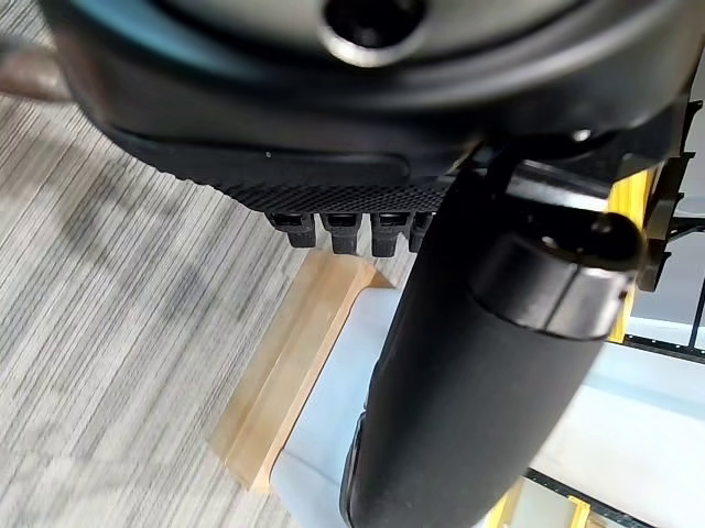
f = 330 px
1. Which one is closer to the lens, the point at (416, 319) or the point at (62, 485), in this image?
point at (416, 319)
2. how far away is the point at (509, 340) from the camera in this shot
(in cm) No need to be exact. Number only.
7
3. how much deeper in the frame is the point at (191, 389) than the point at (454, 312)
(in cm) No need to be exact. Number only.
59
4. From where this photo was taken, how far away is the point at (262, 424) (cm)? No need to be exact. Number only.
64
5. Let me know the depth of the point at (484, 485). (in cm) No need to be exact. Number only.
9
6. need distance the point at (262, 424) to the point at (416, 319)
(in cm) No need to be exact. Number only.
66
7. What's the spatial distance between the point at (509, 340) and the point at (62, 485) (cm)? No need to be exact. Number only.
76
